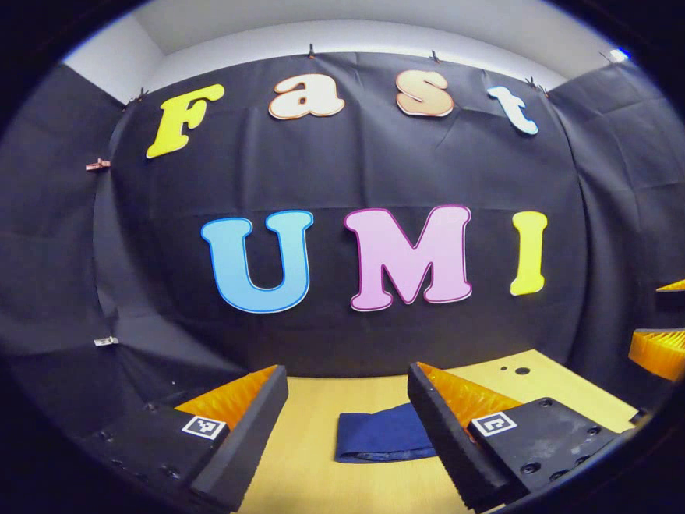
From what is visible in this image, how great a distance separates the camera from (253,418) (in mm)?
69

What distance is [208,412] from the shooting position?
0.215 feet

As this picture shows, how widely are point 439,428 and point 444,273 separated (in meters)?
0.424

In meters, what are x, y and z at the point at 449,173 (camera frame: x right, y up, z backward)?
(0.210, 0.186, -0.434)

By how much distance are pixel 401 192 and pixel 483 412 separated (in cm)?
43.4

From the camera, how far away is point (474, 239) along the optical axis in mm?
449

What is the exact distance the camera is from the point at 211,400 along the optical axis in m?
0.075

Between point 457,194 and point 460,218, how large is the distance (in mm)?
53

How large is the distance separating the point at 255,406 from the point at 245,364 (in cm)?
53.1

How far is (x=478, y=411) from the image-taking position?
2.53 inches

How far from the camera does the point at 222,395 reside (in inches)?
3.19

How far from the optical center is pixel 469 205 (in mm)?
440

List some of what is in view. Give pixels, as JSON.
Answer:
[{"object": "jeans", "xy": [383, 437]}, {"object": "desk", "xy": [316, 491]}, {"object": "cloth wall", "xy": [347, 171]}]

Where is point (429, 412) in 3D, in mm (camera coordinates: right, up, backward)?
(36, -75, -81)

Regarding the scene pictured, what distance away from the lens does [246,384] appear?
9.5 cm
